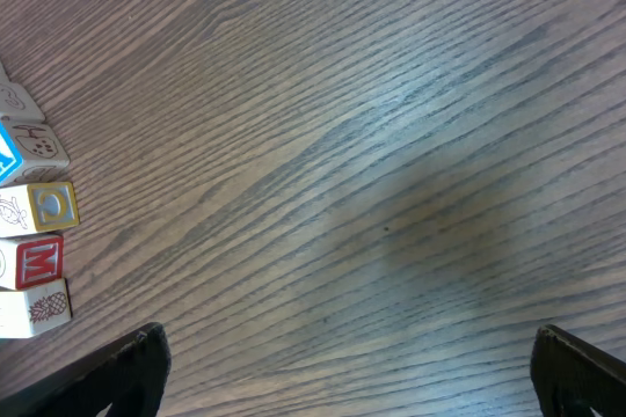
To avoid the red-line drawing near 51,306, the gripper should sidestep right.
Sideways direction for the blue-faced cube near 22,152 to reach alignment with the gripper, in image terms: right.
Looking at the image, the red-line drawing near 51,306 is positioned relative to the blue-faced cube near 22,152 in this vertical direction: down.
